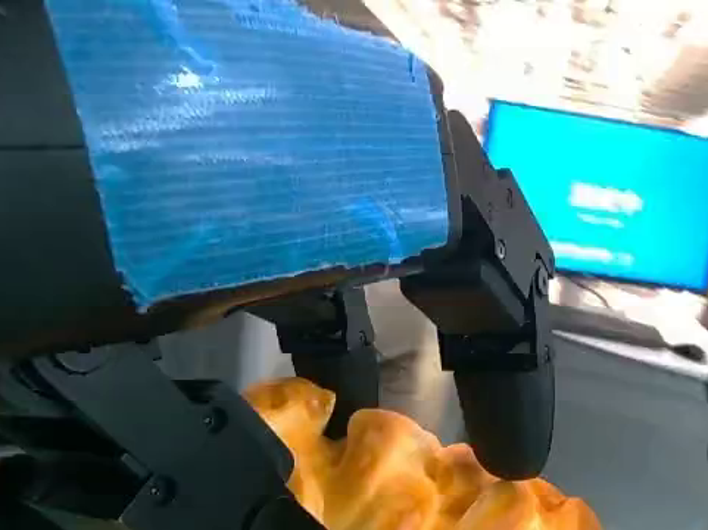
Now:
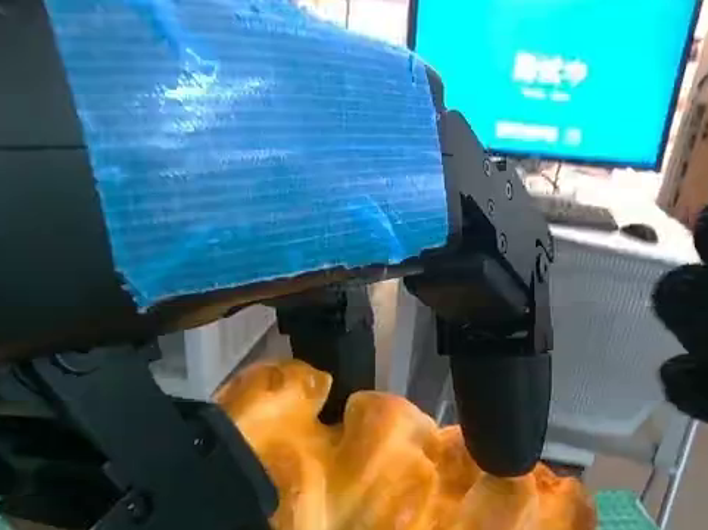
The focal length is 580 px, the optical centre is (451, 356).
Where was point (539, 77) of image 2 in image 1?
[594, 205]
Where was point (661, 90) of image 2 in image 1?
[707, 221]
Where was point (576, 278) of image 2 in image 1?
[626, 393]
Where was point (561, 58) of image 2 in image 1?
[614, 189]
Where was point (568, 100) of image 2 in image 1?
[621, 228]
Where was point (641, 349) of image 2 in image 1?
[689, 466]
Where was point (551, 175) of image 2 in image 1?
[602, 293]
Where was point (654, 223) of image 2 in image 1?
[700, 342]
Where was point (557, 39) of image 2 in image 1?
[611, 173]
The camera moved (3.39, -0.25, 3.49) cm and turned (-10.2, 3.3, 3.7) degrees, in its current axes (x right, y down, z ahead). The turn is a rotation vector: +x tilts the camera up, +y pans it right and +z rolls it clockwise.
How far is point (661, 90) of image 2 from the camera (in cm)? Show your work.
Match in image 1: (707, 221)
Lens distortion: small
Corrected for the turn = (707, 221) rotated by (10.2, -3.3, -3.7) degrees = (669, 95)
Disparity in x = 669 − 661 = 8 px, too small to triangulate
Estimated depth ≈ 121.0 cm
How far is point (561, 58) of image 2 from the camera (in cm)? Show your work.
Match in image 1: (614, 189)
Lens distortion: small
Corrected for the turn = (614, 189) rotated by (10.2, -3.3, -3.7) degrees = (574, 63)
Disparity in x = 574 − 561 = 13 px
Pixels from centre = 574 − 451 = 123 px
Depth = (focal length × move right − pixels from centre × move ahead) ÷ disparity = (580 × 3.39 − 123 × 3.49) ÷ 13 = (1966.2 − 429.27) ÷ 13 = 1536.93 ÷ 13 = 118.2 cm
